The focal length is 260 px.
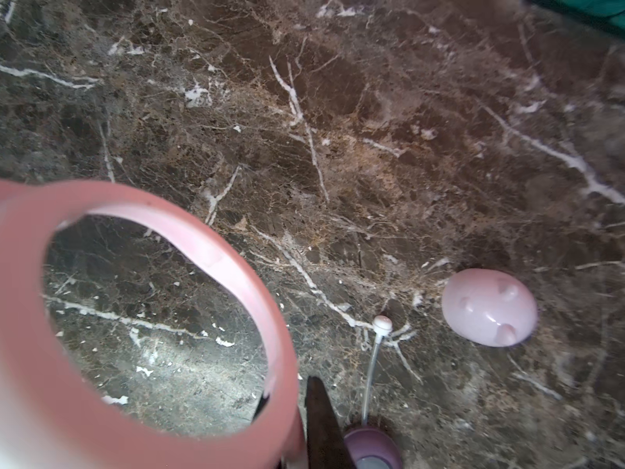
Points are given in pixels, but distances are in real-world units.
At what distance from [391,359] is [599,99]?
0.332 m

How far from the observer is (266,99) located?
29.7 centimetres

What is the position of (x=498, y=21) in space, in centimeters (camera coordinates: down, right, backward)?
(-21.5, 20.0, -31.0)

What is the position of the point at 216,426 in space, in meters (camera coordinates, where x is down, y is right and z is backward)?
(0.189, -0.102, -0.265)

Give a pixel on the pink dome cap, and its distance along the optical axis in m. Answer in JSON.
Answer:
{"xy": [489, 306], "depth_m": 0.238}

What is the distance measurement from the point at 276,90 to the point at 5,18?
354mm

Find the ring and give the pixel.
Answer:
(0, 264)

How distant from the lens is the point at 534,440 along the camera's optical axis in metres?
0.272

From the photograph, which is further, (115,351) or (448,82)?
(448,82)

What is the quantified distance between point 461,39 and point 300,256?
282 millimetres

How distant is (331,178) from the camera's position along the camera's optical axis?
0.954 feet

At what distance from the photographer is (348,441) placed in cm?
25.2

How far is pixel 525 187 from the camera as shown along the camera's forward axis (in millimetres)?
295

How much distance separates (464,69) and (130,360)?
469 mm

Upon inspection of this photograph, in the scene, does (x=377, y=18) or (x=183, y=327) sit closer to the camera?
(x=183, y=327)

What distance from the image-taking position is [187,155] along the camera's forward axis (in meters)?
0.289

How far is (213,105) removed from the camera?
29.5cm

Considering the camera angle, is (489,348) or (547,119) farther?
(547,119)

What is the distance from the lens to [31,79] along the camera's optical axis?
0.963 feet
